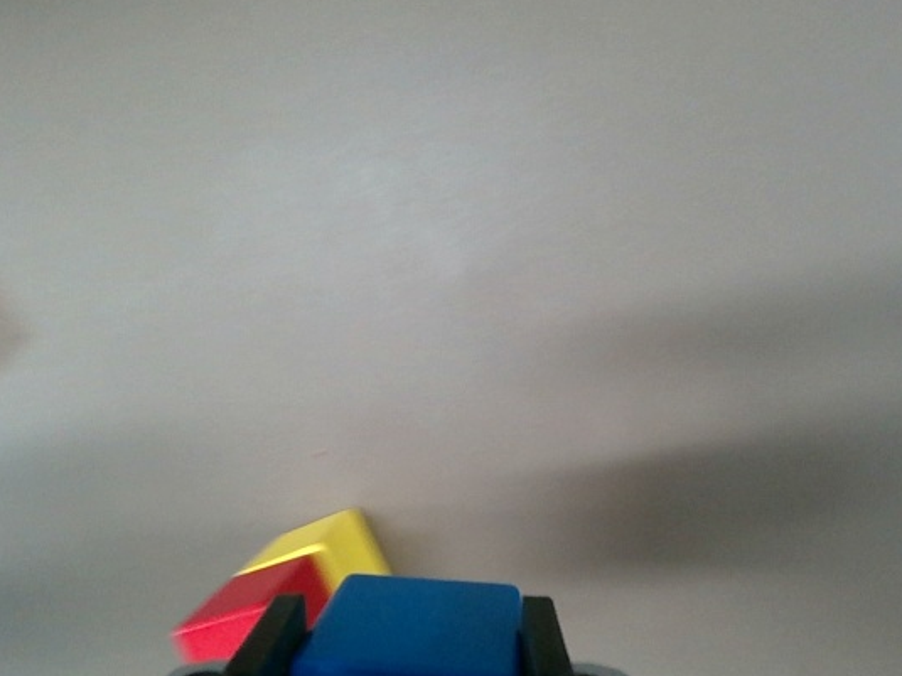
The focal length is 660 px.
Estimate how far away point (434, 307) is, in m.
0.324
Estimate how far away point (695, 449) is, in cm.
31.3
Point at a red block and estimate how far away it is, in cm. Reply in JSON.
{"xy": [213, 633], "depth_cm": 25.9}
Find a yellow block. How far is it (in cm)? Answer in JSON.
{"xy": [341, 543], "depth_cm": 33.0}
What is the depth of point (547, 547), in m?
0.339
